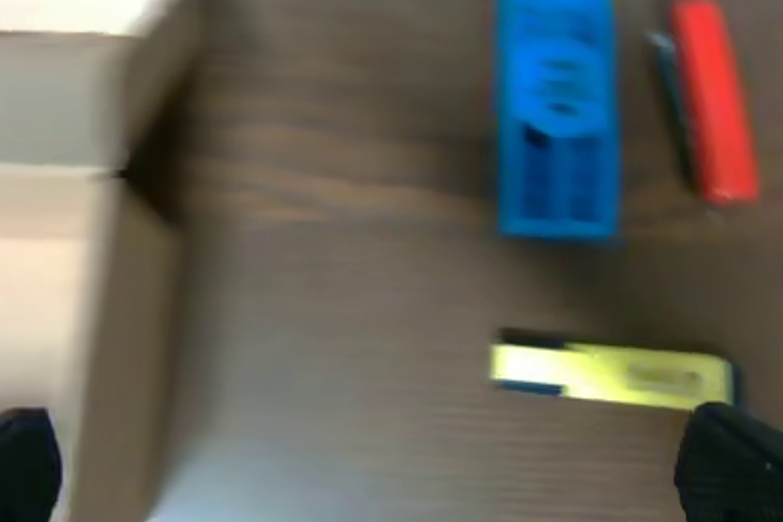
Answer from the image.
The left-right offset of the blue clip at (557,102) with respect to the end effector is ninety-five millimetres right.
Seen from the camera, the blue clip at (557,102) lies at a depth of three hundred twenty-four millimetres.
